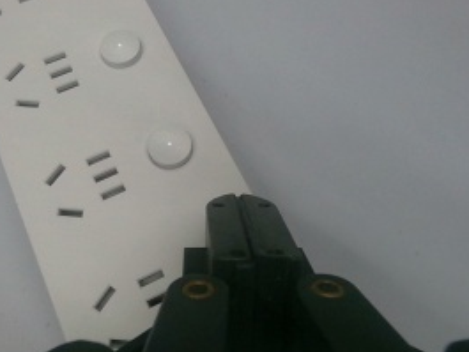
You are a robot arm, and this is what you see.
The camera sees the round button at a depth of 12 centimetres.
